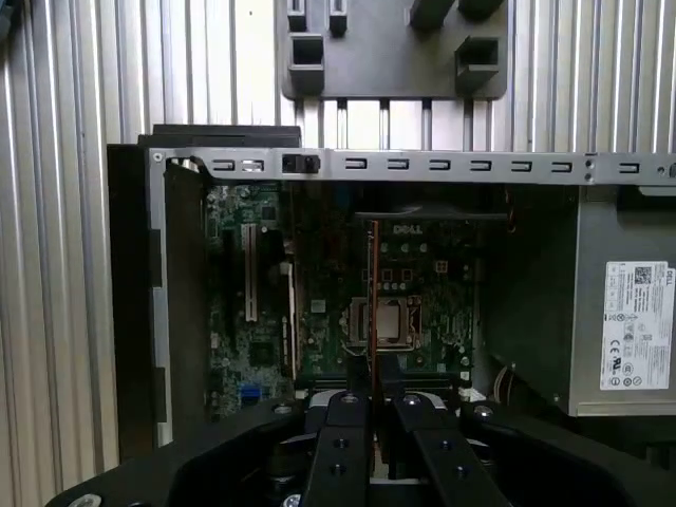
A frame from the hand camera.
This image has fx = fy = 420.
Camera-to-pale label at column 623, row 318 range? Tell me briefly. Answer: 0.247 meters or so.
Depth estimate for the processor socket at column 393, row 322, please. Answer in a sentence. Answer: It's roughly 0.382 meters from the lens.
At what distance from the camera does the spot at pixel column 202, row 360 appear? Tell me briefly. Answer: 0.345 meters, roughly.
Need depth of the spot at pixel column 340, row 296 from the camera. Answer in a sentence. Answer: It's roughly 0.384 meters from the lens.
